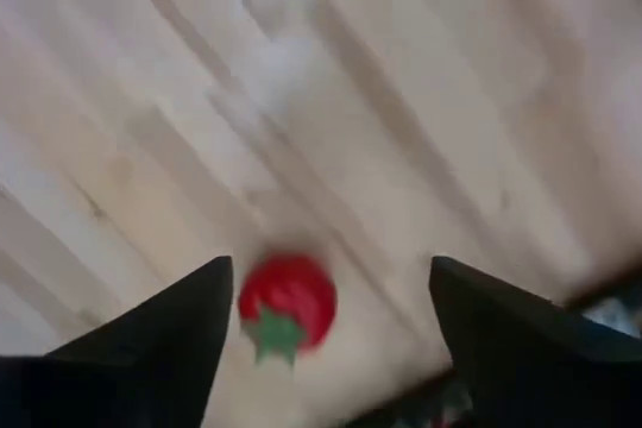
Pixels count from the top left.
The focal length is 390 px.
fingertip plane to the tomato at 287,299 = 11.1 centimetres
gripper-frame in-plane gripper move to the tomato at 287,299 = Left 2.2 centimetres, down 8.0 centimetres
